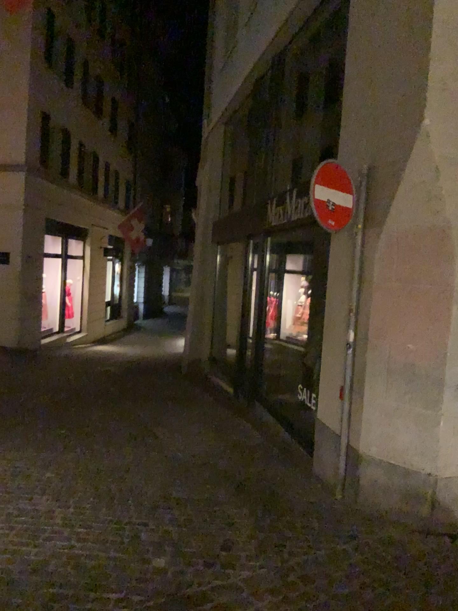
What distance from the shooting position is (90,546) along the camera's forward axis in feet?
10.0

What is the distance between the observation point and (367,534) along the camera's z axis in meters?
3.47

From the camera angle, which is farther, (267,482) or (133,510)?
(267,482)

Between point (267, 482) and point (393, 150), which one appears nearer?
point (393, 150)

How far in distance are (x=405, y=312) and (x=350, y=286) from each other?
0.63 m

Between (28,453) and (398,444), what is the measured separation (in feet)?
10.5

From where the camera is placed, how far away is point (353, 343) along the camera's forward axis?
4152mm

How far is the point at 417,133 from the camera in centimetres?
349

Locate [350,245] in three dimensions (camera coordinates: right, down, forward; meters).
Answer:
(1.05, -0.45, 4.36)

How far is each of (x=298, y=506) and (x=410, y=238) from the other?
2.16 meters

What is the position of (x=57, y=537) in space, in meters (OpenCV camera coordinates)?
(-1.06, 1.47, 3.15)

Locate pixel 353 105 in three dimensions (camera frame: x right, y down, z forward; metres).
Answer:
(1.08, -1.67, 4.40)

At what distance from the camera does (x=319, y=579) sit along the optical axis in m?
2.88

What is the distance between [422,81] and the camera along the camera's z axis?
344 centimetres

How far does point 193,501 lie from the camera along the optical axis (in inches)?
152

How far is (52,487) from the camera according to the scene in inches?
155

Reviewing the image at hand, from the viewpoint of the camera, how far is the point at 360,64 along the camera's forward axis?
14.3ft

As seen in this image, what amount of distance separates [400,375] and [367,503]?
1.05 m

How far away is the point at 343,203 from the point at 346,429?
1.85 meters

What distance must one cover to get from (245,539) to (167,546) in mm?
514
